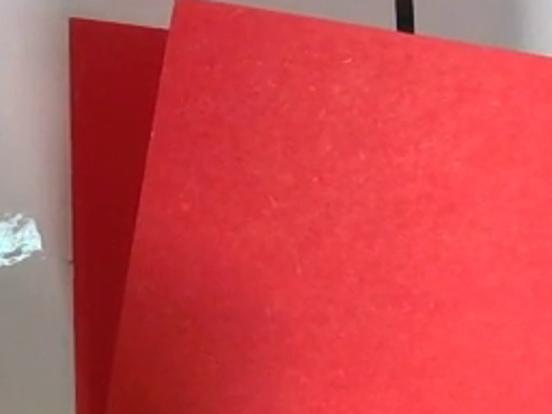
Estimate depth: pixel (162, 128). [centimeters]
8.3 cm
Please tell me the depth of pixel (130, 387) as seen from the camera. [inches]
3.3 in
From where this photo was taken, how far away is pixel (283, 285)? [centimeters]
8.9 cm
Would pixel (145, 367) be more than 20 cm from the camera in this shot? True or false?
false
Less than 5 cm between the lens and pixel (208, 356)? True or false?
false
